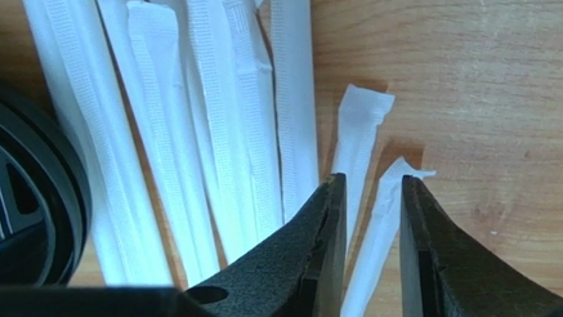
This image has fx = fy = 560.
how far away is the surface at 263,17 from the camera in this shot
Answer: The depth is 15.3 centimetres.
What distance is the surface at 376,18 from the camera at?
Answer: Roughly 15.3 centimetres from the viewpoint.
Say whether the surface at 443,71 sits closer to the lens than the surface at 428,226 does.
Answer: Nope
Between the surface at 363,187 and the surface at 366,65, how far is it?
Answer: The distance is about 4.3 centimetres.
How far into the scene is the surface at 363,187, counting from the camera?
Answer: About 18.2 centimetres.
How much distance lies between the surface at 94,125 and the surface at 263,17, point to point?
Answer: My estimate is 5.8 centimetres.
